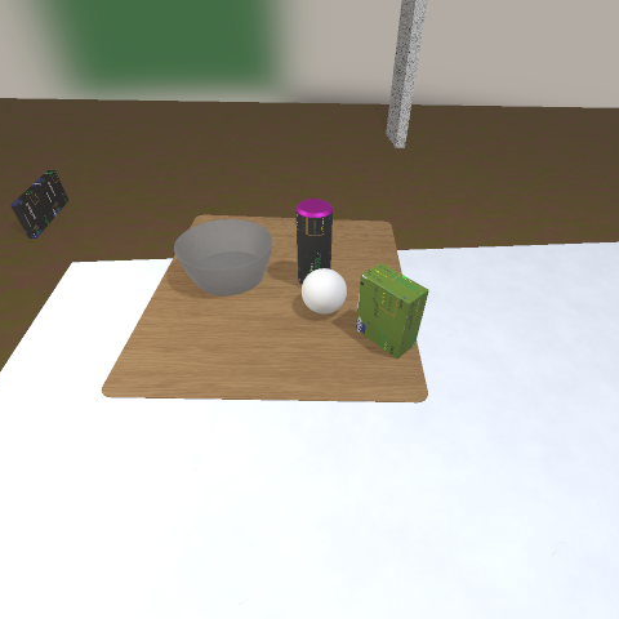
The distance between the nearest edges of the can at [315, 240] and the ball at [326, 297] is 1.1 cm.
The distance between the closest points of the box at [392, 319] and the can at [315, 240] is 9.9 cm.
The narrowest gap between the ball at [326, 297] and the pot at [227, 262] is 7.2 cm.
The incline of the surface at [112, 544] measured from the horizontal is 0 deg.
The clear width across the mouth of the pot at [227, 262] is 14.6 cm.
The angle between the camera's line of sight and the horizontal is 42 deg.
